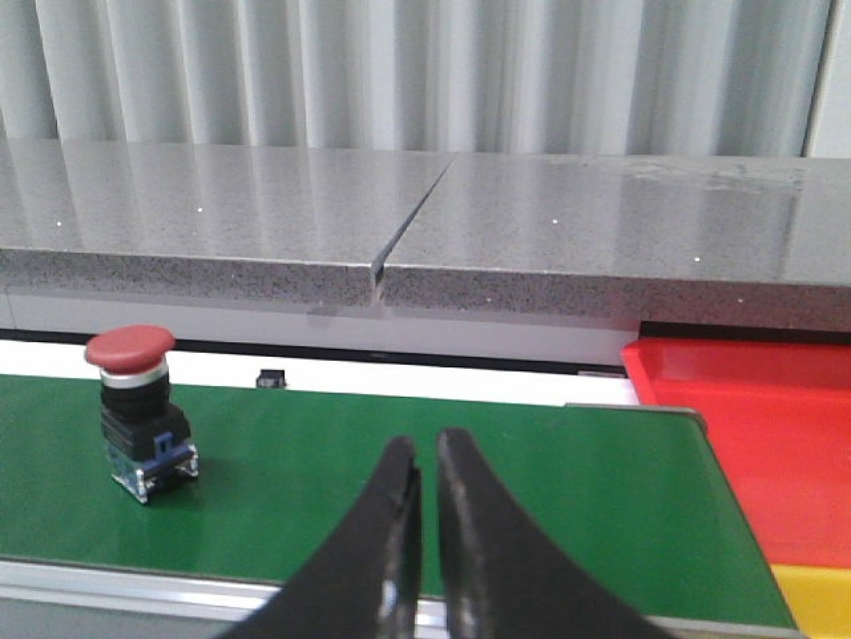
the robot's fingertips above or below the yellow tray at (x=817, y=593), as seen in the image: Above.
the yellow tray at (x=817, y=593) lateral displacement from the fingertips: Right 187 millimeters.
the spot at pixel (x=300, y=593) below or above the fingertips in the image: Below.
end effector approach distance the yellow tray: 152 millimeters.
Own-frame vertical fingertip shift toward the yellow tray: Down.
